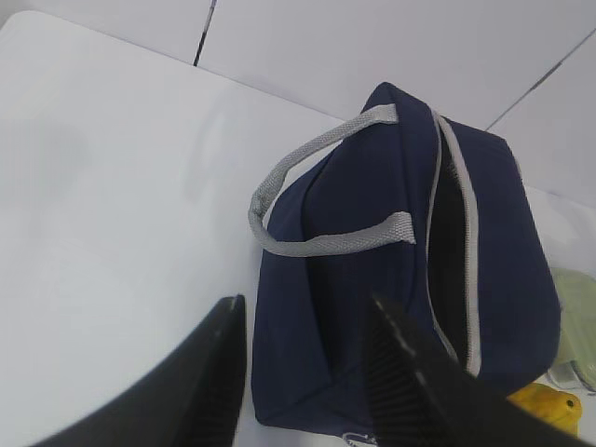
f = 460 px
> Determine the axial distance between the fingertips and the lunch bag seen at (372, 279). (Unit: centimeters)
14.1cm
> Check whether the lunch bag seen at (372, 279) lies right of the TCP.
Yes
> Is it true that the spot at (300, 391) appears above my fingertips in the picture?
No
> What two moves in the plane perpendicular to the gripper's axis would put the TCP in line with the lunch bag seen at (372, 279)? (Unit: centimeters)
4.1cm to the right, then 6.2cm down
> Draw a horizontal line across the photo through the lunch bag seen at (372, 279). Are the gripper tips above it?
No
